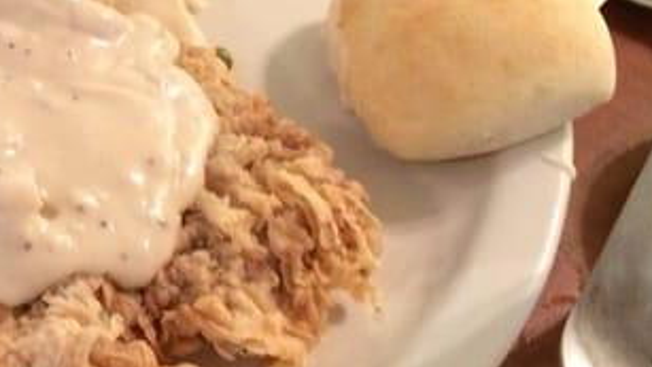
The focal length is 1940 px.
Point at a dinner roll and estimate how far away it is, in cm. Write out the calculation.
Location: (468, 47)
Edges: (332, 54), (610, 41)
Span in the image = sqrt((610 - 332)**2 + (54 - 41)**2) = 278 px
Actual span ~ 8.4 cm
Depth = focal length * actual span / span in the image = 1940 * 8.4 / 278 = 58.6 cm
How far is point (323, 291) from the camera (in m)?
0.554
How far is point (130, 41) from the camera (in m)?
0.595
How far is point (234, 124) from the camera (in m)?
0.589
